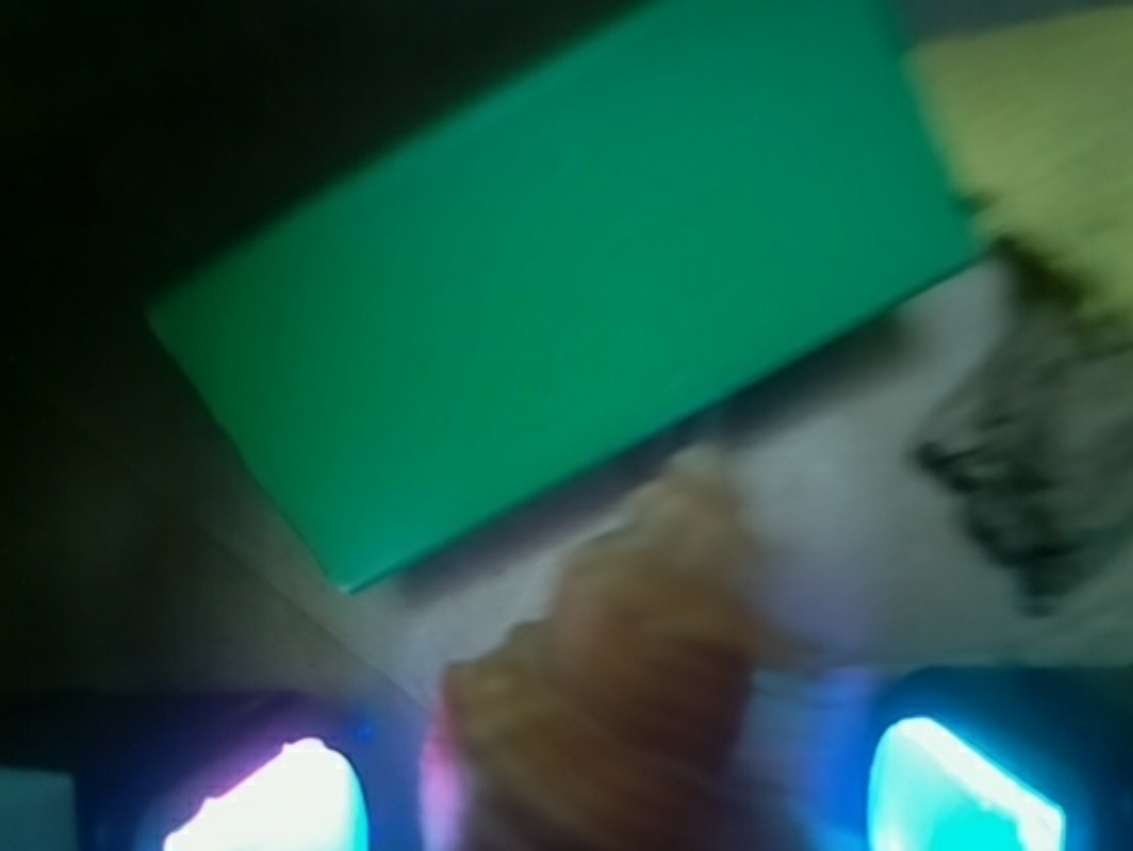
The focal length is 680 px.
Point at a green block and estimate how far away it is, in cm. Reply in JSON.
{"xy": [703, 191], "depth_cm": 5.0}
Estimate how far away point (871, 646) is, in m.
0.07
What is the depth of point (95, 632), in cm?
7.4
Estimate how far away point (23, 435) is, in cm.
7.7
